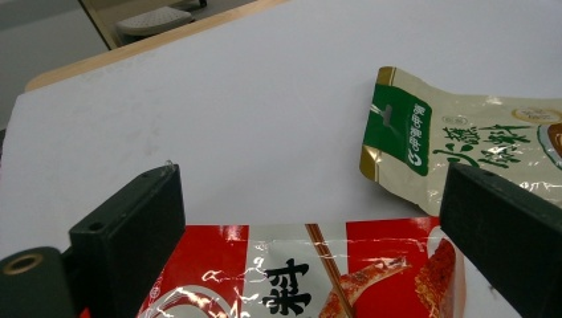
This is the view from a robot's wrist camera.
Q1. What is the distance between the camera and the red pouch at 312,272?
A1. 0.149 m

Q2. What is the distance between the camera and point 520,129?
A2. 0.198 m

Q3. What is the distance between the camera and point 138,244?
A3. 0.069 m

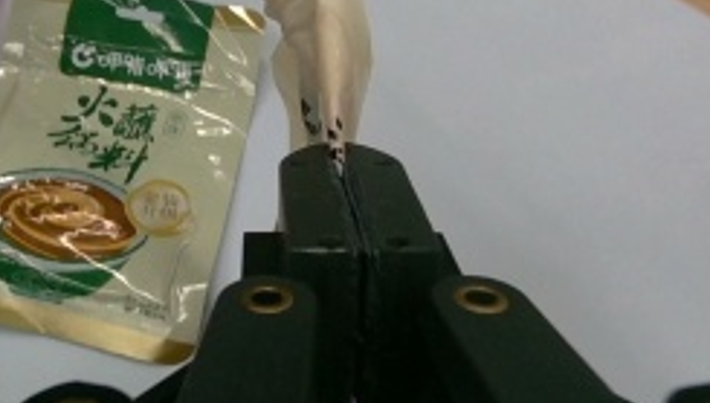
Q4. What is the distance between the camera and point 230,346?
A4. 0.062 m

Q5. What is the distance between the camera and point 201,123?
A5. 0.297 m

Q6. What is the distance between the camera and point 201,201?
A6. 0.270 m

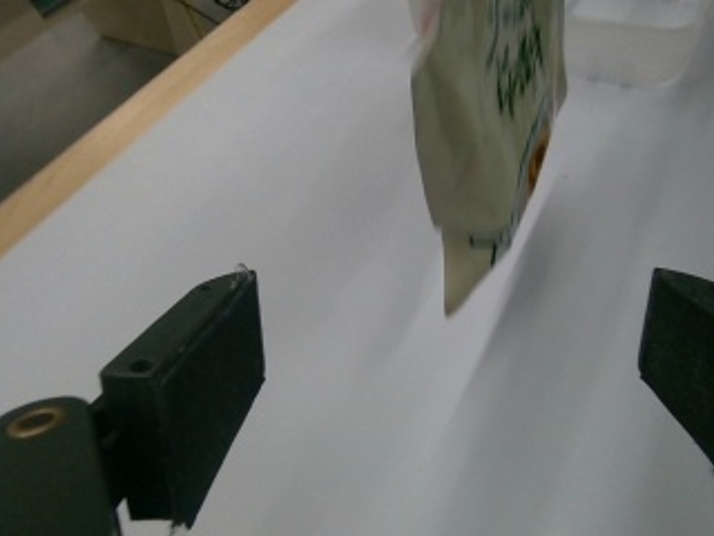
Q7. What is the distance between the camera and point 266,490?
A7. 0.235 m

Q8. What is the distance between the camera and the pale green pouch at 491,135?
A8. 0.155 m

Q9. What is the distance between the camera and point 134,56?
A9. 1.765 m

